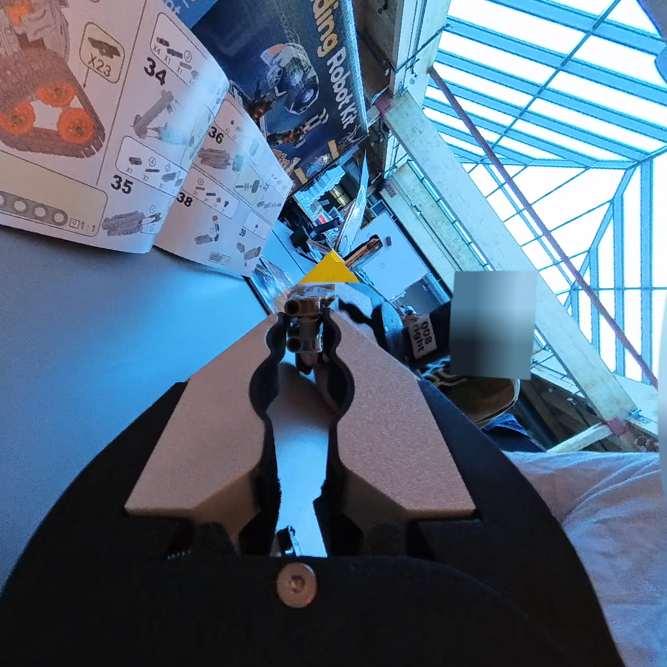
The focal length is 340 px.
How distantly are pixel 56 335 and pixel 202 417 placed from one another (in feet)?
0.346

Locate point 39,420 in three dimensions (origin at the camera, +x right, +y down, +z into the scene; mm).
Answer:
(-103, 31, 110)

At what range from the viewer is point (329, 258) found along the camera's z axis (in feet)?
2.346

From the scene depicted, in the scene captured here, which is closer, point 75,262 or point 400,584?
point 400,584

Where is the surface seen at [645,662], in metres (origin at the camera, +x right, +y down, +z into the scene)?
(0.237, 0.254, 0.275)

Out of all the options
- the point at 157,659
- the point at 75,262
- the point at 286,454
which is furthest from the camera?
the point at 286,454

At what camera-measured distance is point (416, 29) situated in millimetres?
5029

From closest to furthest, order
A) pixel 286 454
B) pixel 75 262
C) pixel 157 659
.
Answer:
pixel 157 659, pixel 75 262, pixel 286 454

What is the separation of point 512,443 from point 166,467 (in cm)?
165.8

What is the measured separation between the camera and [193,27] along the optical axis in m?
0.200

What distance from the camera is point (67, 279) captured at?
0.164 meters

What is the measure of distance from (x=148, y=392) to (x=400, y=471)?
14.2 cm

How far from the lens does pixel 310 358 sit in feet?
1.107

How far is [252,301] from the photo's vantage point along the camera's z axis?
0.394 meters

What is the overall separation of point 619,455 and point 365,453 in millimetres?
515

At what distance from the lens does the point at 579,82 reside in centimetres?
528.7

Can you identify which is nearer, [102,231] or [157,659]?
[157,659]

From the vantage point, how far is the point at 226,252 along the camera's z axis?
34.7 cm

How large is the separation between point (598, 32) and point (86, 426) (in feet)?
22.018

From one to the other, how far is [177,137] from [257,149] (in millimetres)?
112

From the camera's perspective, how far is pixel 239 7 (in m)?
0.207

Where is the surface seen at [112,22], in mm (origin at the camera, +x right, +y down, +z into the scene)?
(-100, -139, 152)
